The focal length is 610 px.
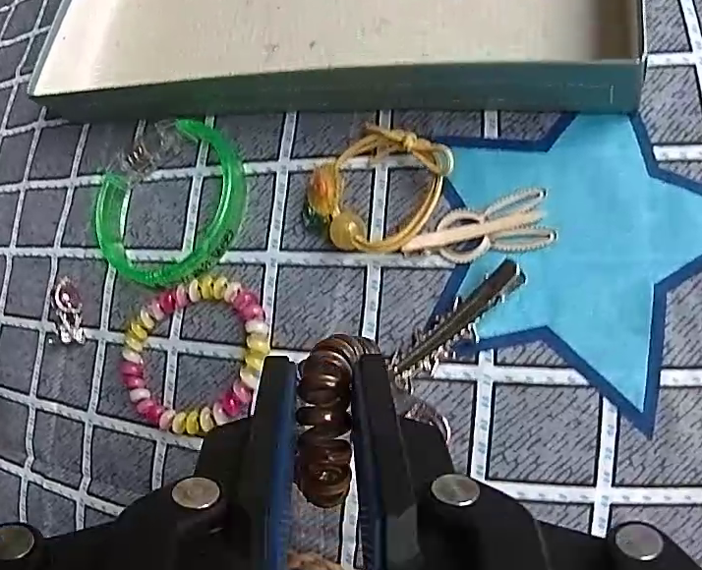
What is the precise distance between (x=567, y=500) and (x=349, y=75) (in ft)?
0.551

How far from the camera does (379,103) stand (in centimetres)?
23.1

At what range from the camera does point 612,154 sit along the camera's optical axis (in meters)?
0.201

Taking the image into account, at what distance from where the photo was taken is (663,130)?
0.639ft

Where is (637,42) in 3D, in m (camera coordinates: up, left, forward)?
(0.079, -0.098, 0.176)

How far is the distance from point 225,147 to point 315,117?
0.040 metres

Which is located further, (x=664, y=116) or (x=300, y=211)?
(x=300, y=211)

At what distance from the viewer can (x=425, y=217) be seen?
20.9 cm

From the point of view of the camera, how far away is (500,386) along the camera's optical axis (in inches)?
7.85

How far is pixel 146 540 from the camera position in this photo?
0.215 feet

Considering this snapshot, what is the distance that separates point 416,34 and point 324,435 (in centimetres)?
18.0

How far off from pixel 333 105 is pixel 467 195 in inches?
2.66

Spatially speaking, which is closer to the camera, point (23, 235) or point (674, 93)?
point (674, 93)

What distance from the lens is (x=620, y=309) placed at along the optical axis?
19.0cm

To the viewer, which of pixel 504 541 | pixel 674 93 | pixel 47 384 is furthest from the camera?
pixel 47 384

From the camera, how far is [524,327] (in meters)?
0.201

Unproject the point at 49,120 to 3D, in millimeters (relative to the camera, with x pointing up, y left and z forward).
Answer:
(95, 179, 317)
